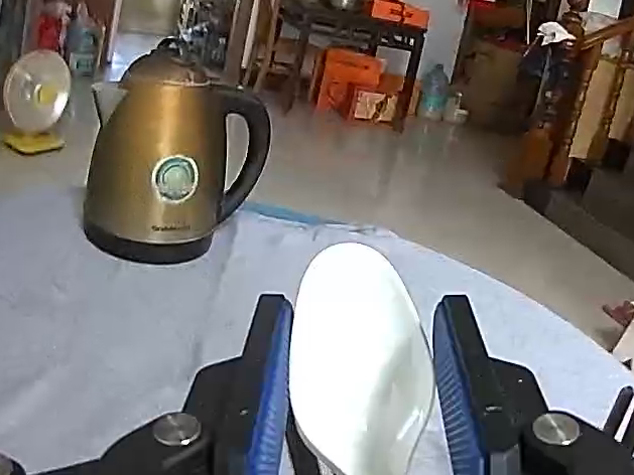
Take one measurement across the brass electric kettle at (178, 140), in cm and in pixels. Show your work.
Actual span ≈ 21.8 cm
Edge pixels: (169, 262), (185, 61)
Apparent span = √((185 - 169)² + (262 - 61)²) = 202 px
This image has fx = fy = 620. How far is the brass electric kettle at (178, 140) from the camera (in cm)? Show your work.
Distance from the camera = focal length · actual span / apparent span = 620 · 21.8 / 202 = 66.9 cm
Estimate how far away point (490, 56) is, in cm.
504.7
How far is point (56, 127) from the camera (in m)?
2.792
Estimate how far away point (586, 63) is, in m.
3.156
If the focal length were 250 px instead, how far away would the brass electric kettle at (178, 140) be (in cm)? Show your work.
Distance from the camera = focal length · actual span / apparent span = 250 · 21.8 / 202 = 27.0 cm
